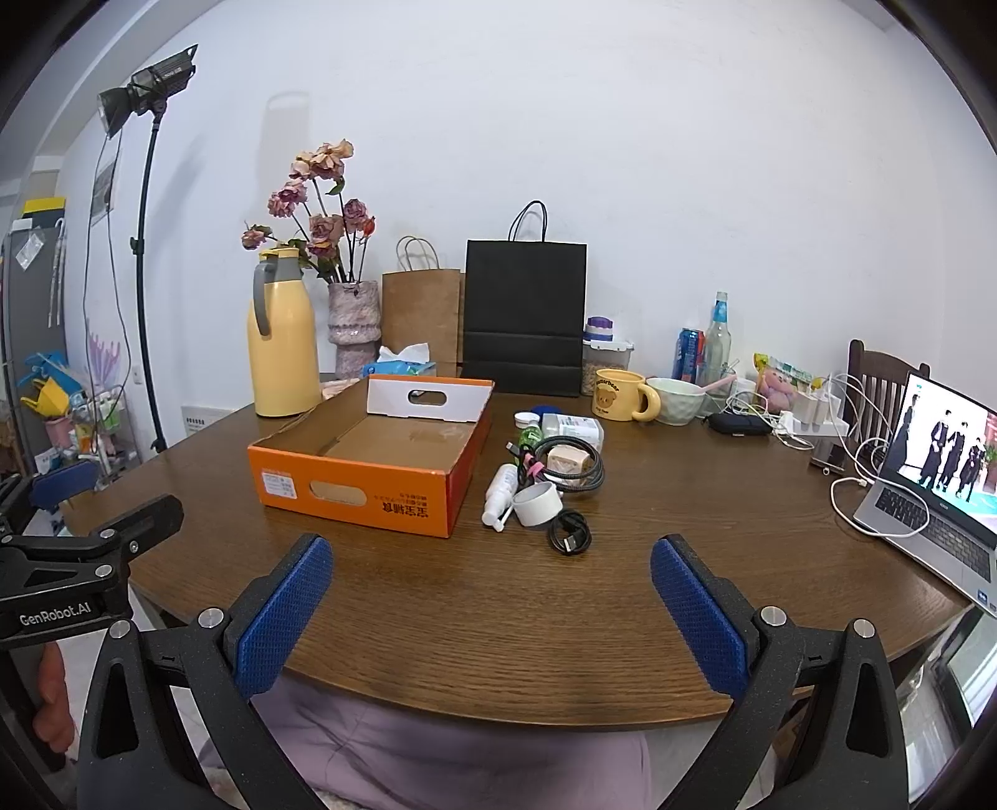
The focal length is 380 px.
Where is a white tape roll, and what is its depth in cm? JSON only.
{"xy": [538, 505], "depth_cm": 34.5}
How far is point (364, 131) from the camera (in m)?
0.75
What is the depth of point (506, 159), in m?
0.74
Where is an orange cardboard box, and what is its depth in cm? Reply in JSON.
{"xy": [386, 453], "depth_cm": 50.5}
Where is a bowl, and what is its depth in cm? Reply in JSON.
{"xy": [680, 397], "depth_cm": 61.9}
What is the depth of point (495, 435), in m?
0.58
